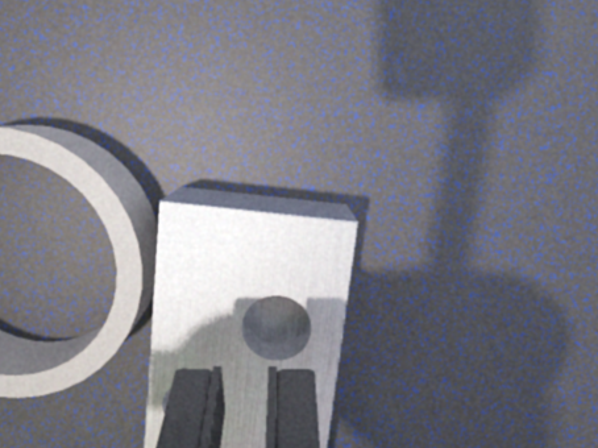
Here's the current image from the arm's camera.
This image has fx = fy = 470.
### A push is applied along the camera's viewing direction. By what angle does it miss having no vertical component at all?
76 degrees

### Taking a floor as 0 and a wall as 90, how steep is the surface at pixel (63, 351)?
90 degrees

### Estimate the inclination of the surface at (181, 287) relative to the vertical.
90 degrees

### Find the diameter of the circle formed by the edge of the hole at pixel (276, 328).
2.2 centimeters

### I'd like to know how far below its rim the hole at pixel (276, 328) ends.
1.2 centimeters

